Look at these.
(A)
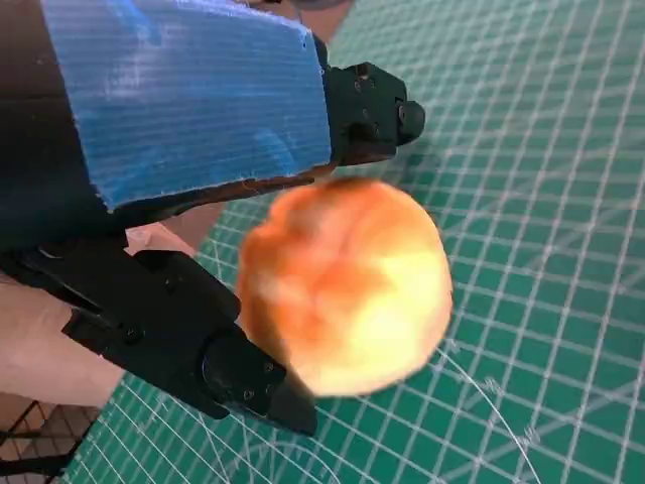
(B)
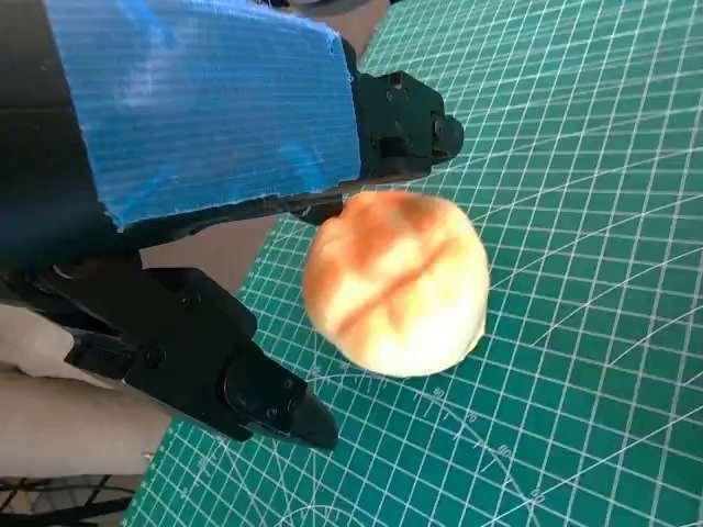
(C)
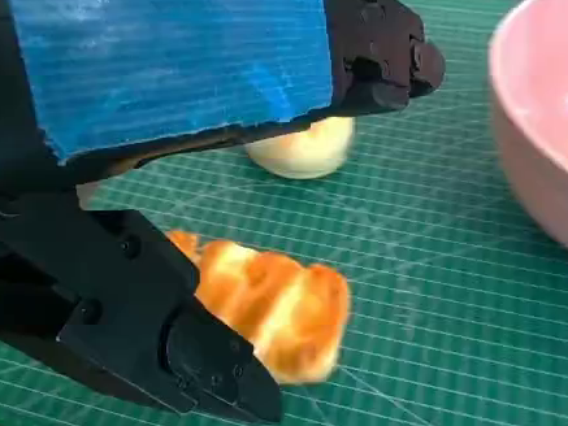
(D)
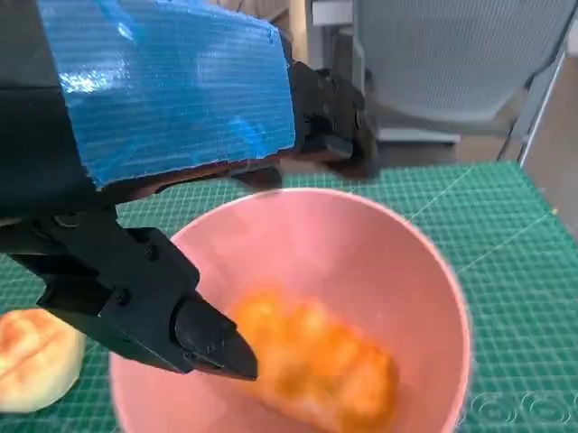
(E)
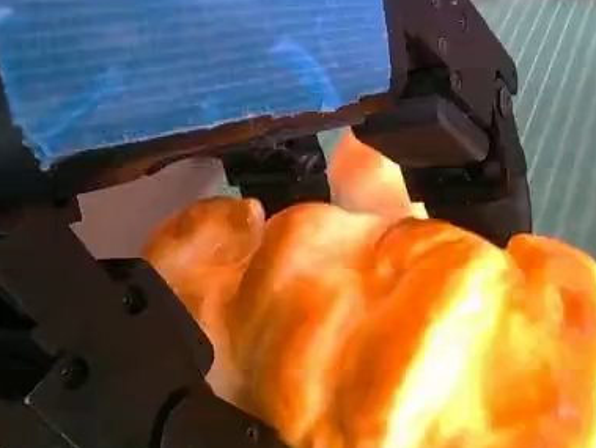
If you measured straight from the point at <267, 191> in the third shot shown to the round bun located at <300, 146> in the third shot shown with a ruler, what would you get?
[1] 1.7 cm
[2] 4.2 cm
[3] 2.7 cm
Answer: [2] 4.2 cm
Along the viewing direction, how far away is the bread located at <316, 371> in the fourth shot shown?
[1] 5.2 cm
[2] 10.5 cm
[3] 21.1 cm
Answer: [3] 21.1 cm
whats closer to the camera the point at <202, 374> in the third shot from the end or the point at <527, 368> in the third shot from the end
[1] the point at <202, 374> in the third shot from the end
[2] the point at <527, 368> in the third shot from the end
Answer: [1] the point at <202, 374> in the third shot from the end
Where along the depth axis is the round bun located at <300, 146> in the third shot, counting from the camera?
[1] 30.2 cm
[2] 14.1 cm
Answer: [1] 30.2 cm
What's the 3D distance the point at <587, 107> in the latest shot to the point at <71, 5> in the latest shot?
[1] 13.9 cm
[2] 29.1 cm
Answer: [2] 29.1 cm
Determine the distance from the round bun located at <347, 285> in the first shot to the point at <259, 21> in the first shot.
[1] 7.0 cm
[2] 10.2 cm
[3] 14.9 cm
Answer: [1] 7.0 cm
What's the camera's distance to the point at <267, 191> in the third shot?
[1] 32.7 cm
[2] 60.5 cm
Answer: [1] 32.7 cm
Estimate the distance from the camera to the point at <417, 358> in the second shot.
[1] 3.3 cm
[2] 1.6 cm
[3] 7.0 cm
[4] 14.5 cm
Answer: [4] 14.5 cm
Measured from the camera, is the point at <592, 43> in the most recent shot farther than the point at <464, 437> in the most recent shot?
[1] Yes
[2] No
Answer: [1] Yes
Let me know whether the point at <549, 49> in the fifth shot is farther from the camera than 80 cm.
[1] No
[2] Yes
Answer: [1] No
